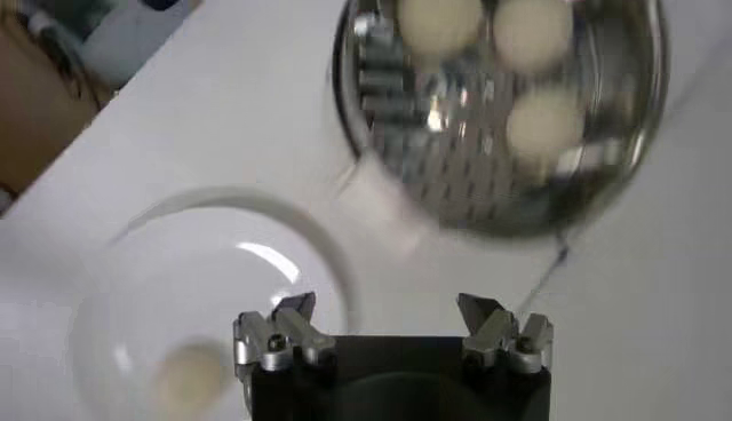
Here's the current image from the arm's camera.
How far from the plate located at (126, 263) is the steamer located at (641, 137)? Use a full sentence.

A straight line from the steamer located at (641, 137) to the plate located at (126, 263) would be 0.549 meters long.

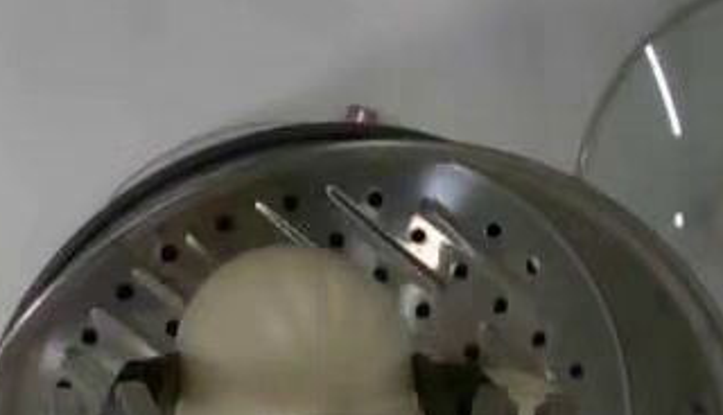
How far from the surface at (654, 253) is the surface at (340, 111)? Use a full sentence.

A straight line from the surface at (340, 111) to the surface at (654, 253) would be 0.228 meters long.

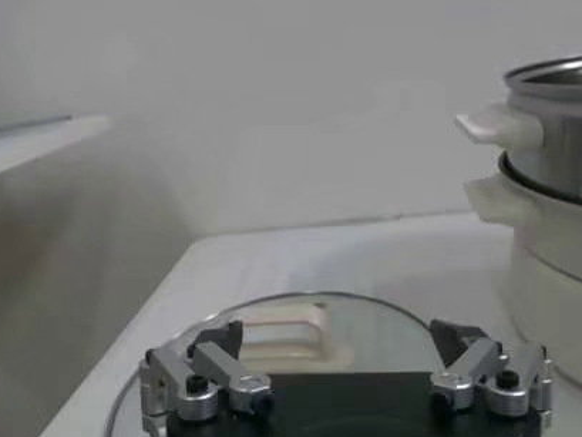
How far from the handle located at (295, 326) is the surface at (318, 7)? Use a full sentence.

A straight line from the surface at (318, 7) to the handle located at (295, 326) would be 0.448 meters long.

